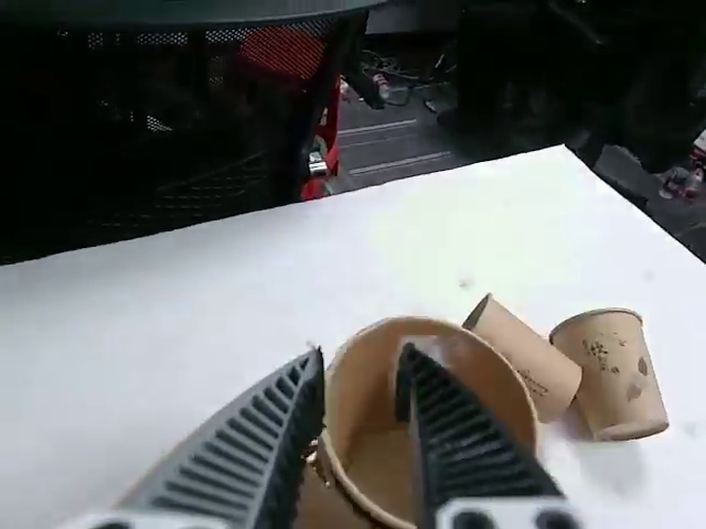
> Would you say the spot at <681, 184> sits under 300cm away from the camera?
yes
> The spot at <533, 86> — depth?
about 174.3cm
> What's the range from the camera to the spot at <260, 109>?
about 58.2cm
